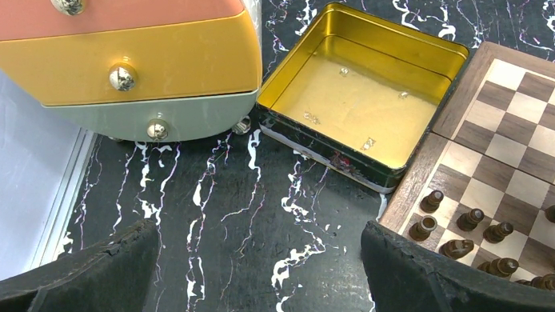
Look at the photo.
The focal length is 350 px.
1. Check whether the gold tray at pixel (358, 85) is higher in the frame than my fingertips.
Yes.
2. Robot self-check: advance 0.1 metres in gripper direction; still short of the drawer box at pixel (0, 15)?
Yes
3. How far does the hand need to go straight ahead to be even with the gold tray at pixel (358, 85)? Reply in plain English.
0.275 metres ahead.
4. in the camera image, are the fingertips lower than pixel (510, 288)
No.
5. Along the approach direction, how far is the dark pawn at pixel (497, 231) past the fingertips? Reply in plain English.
Around 0.076 metres forward.
